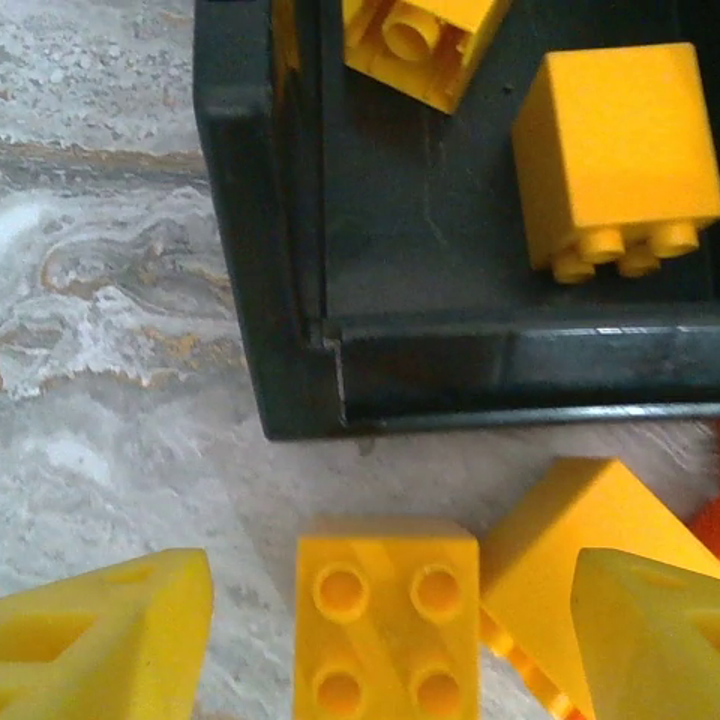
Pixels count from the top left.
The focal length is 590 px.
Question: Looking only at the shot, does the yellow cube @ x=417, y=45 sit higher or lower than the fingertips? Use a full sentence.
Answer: In the shot, the yellow cube @ x=417, y=45 appears higher than the fingertips.

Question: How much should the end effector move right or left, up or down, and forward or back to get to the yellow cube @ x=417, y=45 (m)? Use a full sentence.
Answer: Your fingertips get to the yellow cube @ x=417, y=45 if you move the hand 0.006m to the right, 0.079m up and 0.087m forward.

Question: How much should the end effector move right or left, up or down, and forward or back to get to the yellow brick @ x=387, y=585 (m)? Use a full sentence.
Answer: Your fingertips get to the yellow brick @ x=387, y=585 if you move the hand 0.001m to the left, 0.006m down and 0.005m forward.

